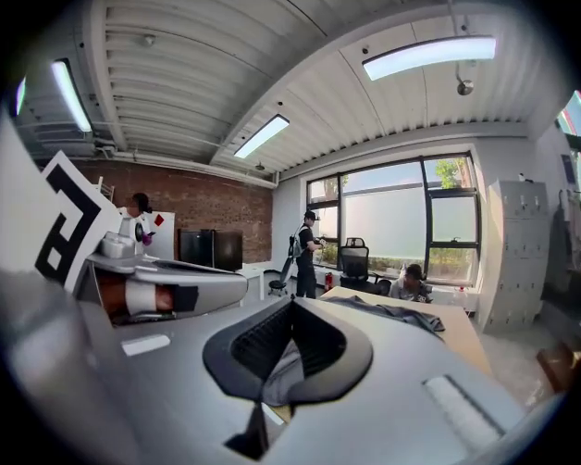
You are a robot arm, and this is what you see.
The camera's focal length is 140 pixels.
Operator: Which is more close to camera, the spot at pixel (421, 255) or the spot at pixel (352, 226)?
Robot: the spot at pixel (421, 255)
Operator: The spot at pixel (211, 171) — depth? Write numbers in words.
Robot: eight feet
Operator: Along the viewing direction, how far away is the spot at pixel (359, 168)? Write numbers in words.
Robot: eight feet
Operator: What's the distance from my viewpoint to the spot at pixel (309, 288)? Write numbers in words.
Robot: seven feet
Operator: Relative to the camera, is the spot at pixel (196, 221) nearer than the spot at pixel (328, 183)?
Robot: yes
